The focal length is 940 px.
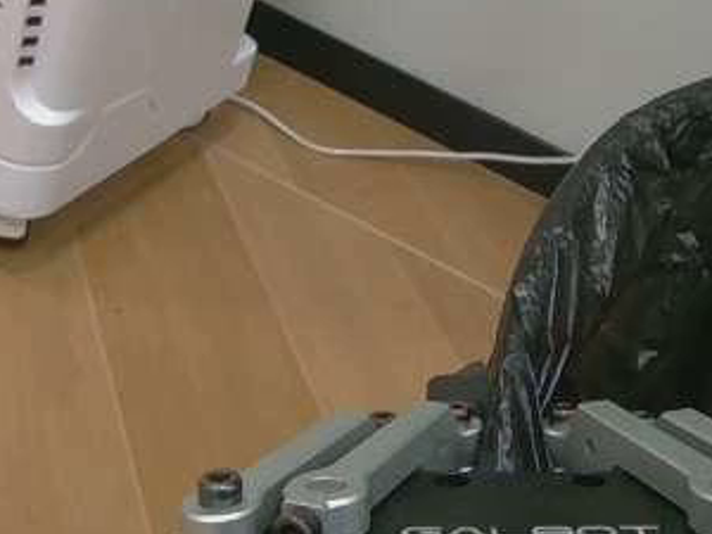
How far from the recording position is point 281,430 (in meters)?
0.657

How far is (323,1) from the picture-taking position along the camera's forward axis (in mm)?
1048

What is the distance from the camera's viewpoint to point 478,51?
3.305 ft

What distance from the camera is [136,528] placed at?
1.851 feet

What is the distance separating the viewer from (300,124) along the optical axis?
1.001 m

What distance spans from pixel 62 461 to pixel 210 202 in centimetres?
31.2

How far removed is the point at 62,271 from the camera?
2.322 feet

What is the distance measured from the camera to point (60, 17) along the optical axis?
0.570m

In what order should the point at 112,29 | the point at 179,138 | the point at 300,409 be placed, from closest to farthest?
1. the point at 112,29
2. the point at 300,409
3. the point at 179,138

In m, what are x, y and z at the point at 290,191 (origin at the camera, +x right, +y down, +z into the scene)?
(-0.060, -0.072, 0.895)

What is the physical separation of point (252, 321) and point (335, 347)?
0.219 feet

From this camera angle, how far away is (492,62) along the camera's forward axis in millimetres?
1007

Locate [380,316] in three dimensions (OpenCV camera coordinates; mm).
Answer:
(22, 41, 789)

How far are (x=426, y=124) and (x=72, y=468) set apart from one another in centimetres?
60.1

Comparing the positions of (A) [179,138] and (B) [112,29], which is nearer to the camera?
(B) [112,29]

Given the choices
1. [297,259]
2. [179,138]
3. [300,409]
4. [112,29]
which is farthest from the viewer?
[179,138]

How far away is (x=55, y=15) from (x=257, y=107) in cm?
43.3

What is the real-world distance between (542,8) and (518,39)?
0.141 ft

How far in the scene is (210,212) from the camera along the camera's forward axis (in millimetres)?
827

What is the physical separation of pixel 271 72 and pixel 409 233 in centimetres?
29.1

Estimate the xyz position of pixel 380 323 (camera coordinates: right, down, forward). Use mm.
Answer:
(22, 46, 783)

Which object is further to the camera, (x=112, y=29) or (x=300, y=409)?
(x=300, y=409)
